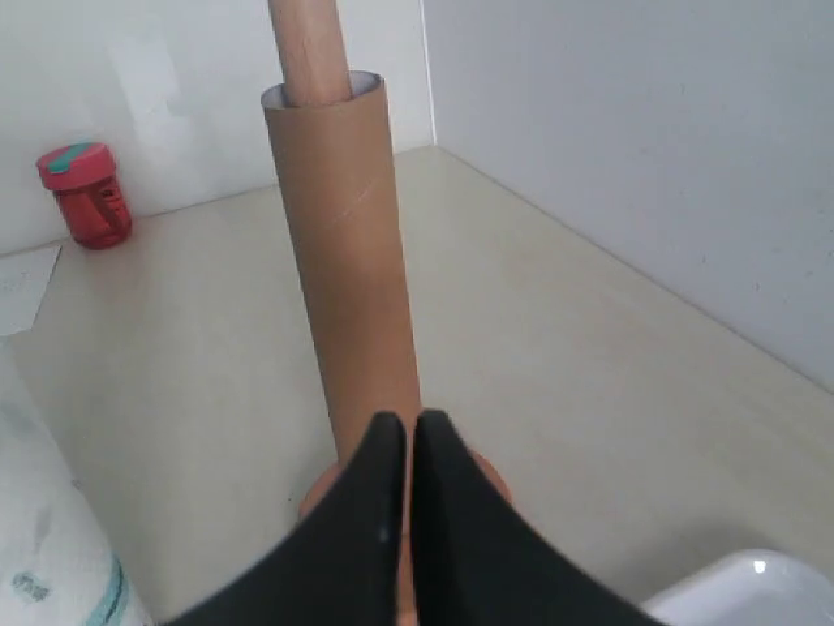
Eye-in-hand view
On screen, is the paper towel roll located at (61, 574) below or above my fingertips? below
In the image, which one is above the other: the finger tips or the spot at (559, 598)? the finger tips
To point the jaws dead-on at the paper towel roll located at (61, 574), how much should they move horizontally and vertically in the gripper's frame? left: 14.3 centimetres and down: 13.2 centimetres
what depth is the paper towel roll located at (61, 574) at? 26.6 centimetres
